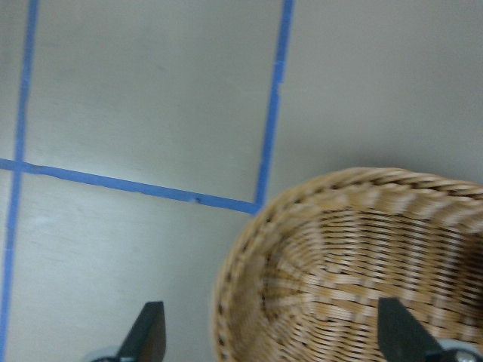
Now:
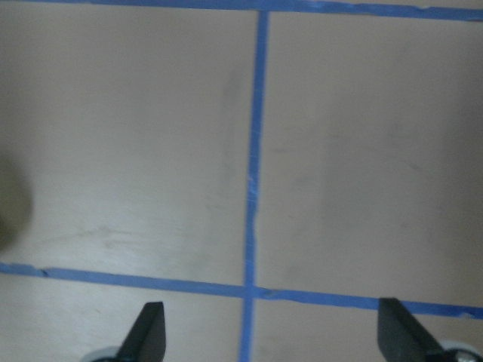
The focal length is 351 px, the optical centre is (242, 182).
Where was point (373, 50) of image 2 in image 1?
out of view
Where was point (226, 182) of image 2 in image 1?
[4, 68]
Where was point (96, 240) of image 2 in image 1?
out of view
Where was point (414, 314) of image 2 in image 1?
[151, 195]
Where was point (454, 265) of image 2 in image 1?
[186, 156]
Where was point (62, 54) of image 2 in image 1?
out of view
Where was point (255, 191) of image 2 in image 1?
[27, 79]
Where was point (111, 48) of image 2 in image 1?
out of view
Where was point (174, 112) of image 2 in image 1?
out of view
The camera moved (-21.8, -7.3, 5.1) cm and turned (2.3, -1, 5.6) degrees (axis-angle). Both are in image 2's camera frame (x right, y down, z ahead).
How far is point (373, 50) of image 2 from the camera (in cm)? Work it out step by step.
Same point in image 1: out of view, so can't triangulate
Depth by eye ≈ 27.9 cm
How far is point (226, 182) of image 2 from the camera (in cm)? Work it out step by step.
Same point in image 1: (4, 68)
Lens distortion: small
Corrected for the turn = (4, 68) rotated by (-2.3, 1, -5.6) degrees = (6, 107)
Disparity in x = 6 - 226 = -220 px
Pixels from centre = 6 - 242 = -236 px
Depth = (focal length * move right - pixels from centre * move ahead) / disparity = (351 * (-21.8) - (-236) * 5.1) / (-220) = (-7651.8 - (-1203.6)) / (-220) = -6448.2 / (-220) = 29.3 cm
